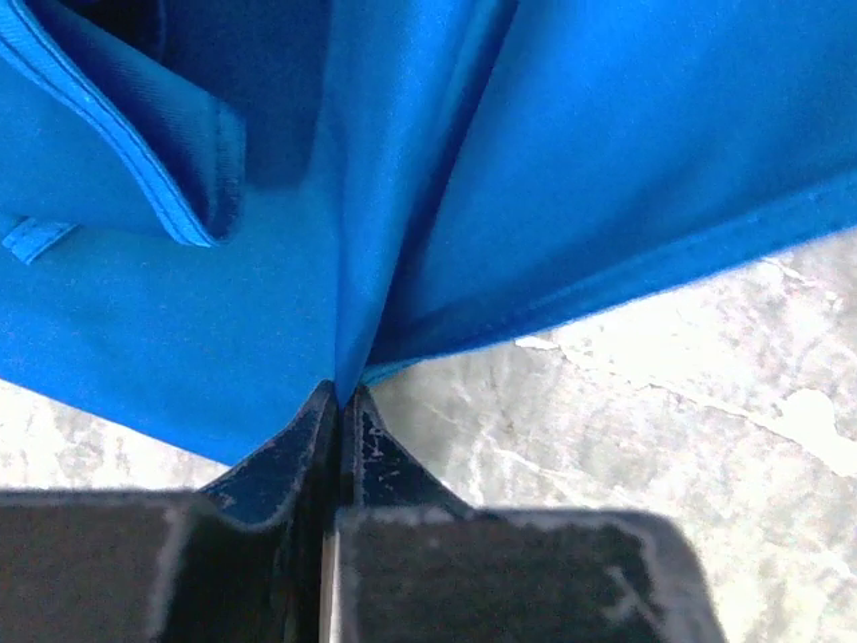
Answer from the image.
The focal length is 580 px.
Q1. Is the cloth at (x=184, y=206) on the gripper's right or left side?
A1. left

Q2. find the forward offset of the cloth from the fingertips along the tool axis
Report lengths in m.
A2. 0.007 metres

